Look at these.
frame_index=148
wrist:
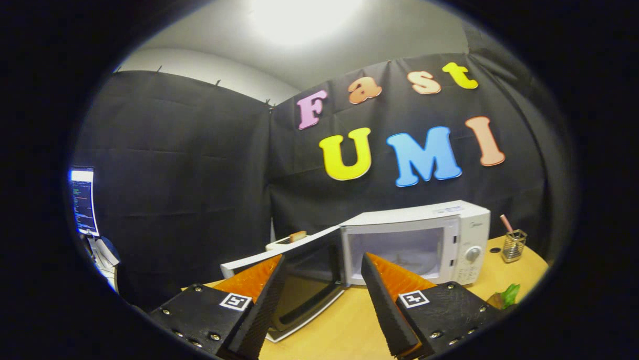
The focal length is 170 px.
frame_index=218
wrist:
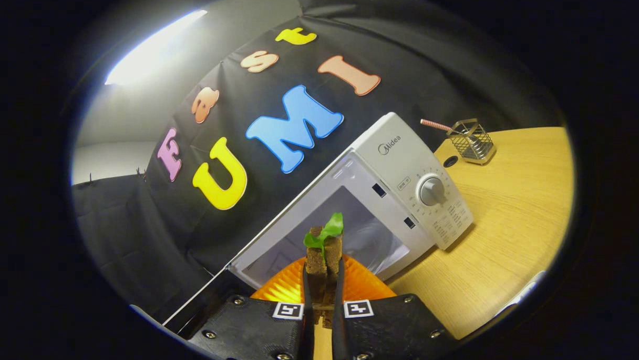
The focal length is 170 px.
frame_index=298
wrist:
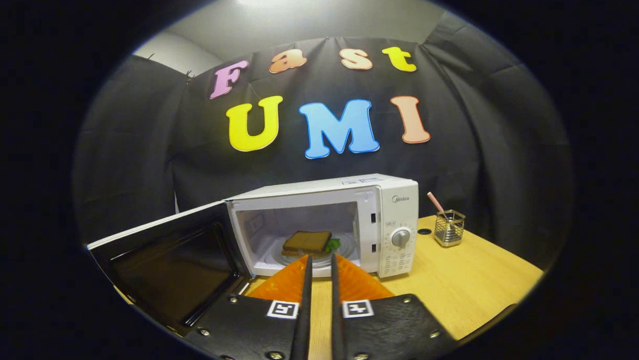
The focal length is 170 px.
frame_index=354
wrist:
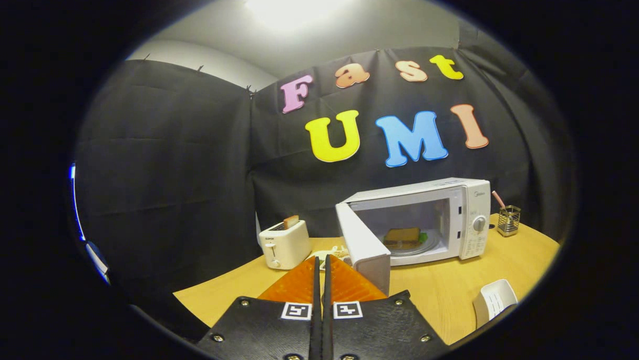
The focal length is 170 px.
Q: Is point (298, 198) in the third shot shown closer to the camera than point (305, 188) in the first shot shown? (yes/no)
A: Yes
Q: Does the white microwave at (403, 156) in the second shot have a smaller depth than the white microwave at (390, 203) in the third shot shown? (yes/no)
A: Yes
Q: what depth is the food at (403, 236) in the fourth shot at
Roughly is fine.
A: Approximately 19 inches
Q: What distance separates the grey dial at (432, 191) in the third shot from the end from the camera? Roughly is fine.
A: Approximately 7 inches
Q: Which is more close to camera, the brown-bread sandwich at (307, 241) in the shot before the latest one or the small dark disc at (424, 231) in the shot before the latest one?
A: The brown-bread sandwich
